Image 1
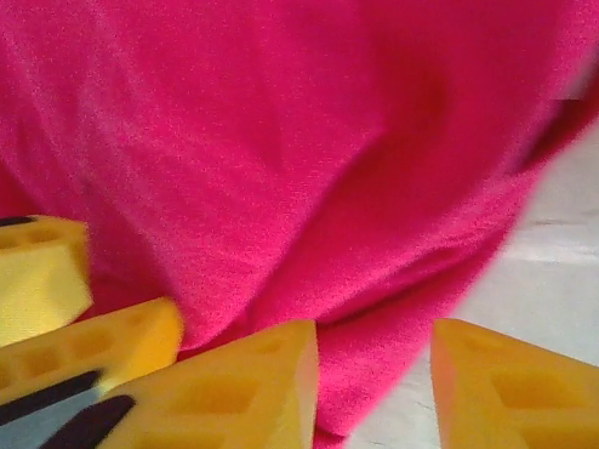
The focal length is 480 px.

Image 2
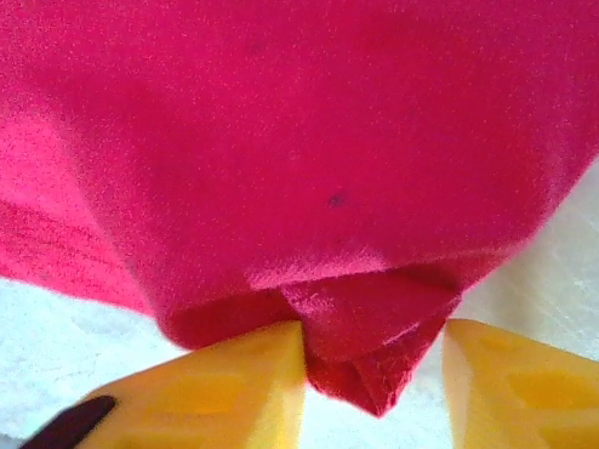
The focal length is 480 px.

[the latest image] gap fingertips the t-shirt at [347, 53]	5.6cm
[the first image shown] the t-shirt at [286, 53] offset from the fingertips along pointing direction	6.8cm
